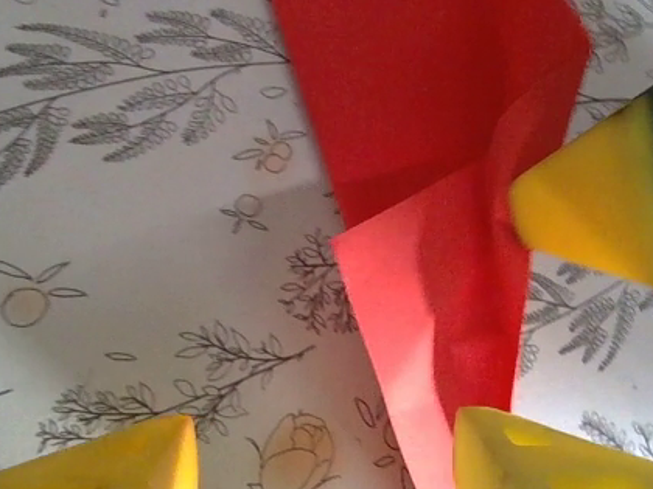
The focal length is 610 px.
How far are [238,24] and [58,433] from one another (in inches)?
4.08

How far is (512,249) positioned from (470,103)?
4.8 cm

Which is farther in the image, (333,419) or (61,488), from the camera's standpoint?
(333,419)

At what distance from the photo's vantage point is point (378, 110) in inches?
6.31

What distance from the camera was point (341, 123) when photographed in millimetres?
156

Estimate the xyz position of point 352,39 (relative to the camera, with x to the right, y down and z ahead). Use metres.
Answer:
(0.007, -0.055, 0.162)

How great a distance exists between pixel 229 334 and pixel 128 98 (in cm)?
5.9

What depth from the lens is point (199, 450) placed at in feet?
0.419

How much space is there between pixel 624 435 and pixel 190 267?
0.126 metres

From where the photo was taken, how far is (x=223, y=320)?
0.443 ft

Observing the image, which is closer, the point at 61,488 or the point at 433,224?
the point at 61,488

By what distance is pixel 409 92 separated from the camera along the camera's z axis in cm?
16.4

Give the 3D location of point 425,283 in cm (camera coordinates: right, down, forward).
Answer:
(2.2, 0.9, 13.8)

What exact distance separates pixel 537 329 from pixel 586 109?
0.075 m

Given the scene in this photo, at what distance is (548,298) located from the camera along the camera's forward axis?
16.9 cm

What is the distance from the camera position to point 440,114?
0.546 feet

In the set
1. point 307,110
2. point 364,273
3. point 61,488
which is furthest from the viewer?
point 307,110

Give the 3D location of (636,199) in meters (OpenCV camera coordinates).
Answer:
(0.054, -0.008, 0.105)

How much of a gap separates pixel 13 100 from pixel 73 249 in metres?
0.035

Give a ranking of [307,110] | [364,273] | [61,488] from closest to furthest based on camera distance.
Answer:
[61,488] < [364,273] < [307,110]

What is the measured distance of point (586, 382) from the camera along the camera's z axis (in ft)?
0.551

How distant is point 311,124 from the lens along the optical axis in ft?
0.503
